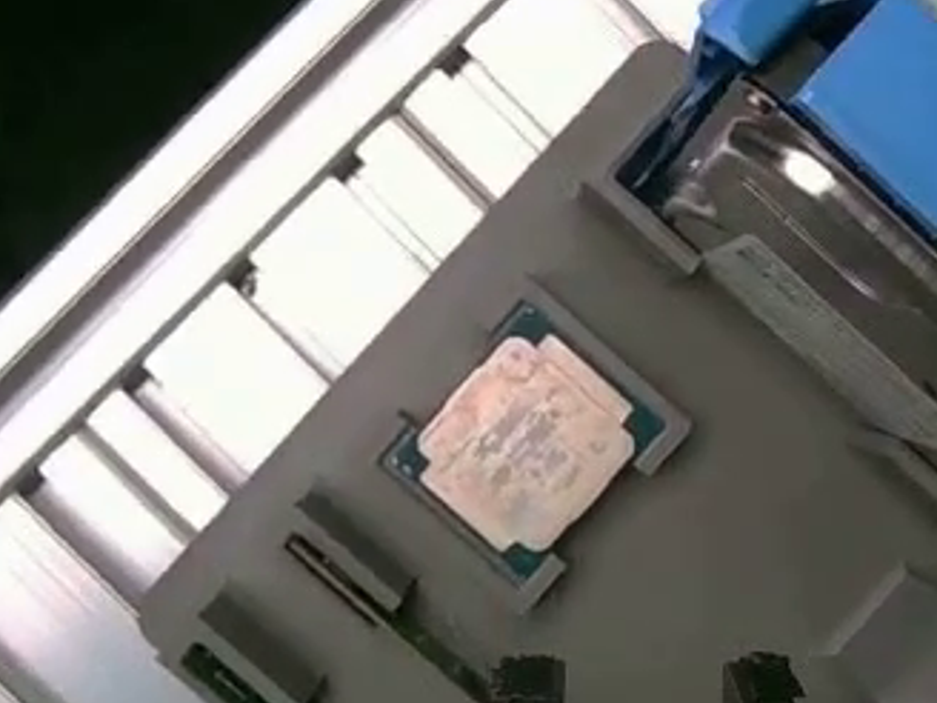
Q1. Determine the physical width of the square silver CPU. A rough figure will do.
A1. Approximately 0.05 m.

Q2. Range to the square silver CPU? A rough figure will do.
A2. Approximately 0.28 m.

